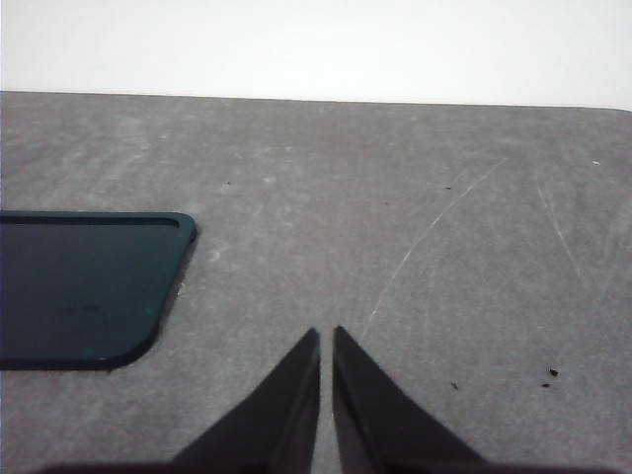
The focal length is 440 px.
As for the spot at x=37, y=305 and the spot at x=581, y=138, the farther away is the spot at x=581, y=138.
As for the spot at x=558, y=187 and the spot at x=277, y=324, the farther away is the spot at x=558, y=187.
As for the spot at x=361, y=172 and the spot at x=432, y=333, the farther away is the spot at x=361, y=172.
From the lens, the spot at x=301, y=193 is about 44 cm away.
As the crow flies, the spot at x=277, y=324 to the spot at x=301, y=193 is 18 cm.
